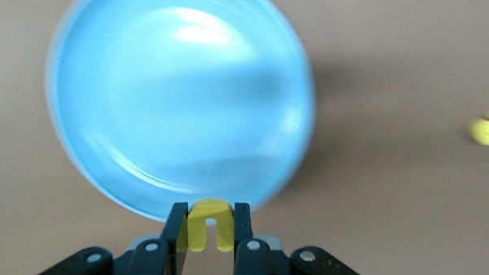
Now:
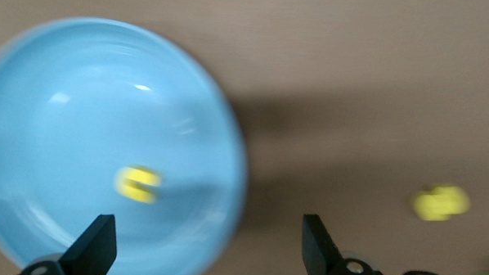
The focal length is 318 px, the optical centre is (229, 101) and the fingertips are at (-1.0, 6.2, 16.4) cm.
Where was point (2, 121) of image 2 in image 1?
[79, 69]
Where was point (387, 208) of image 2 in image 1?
[444, 135]
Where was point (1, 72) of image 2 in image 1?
[79, 20]
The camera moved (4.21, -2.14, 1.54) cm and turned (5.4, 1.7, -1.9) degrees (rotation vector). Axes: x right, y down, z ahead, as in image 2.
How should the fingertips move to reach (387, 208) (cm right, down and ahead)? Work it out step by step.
In image 1: (444, 135)
Lens distortion: small
With the camera's turn undone = (444, 135) rotated by (-5.4, -1.7, 1.9) degrees = (432, 172)
Shift in x = 432 - 387 = 45 px
Pixels from centre = 432 - 229 = 203 px
Depth = (focal length × move right - pixels from centre × move ahead) / shift = (318 × 4.21 - 203 × 1.54) / 45 = (1338.78 - 312.62) / 45 = 1026.16 / 45 = 22.8 cm
Right of the camera = (x - centre x) × depth / focal length = (387 - 229) × 22.8 / 318 = 11.3 cm
Down from the camera = (y - centre y) × depth / focal length = (208 - 101) × 22.8 / 318 = 7.7 cm
From the fingertips = (right, down, depth) - fingertips = (11.3, 7.7, 22.8) - (-1.0, 6.2, 16.4) = (12.3, 1.5, 6.4) cm
Would closing now pinch that exact spot? no
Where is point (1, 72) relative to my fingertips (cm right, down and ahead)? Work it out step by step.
In image 1: (79, 20)
Lens distortion: small
With the camera's turn undone = (79, 20) rotated by (-5.4, -1.7, 1.9) degrees = (73, 45)
Shift in x = 73 - 1 = 72 px
Pixels from centre = 73 - 229 = -156 px
Depth = (focal length × move right - pixels from centre × move ahead) / shift = (318 × 4.21 - (-156) × 1.54) / 72 = (1338.78 - (-240.24)) / 72 = 1579.02 / 72 = 21.9 cm
Right of the camera ≈ -16.0 cm
Down from the camera ≈ -2.0 cm
From the fingertips = (right, down, depth) - fingertips = (-16.0, -2.0, 21.9) - (-1.0, 6.2, 16.4) = (-15.0, -8.2, 5.5) cm
Would closing now pinch that exact spot? no
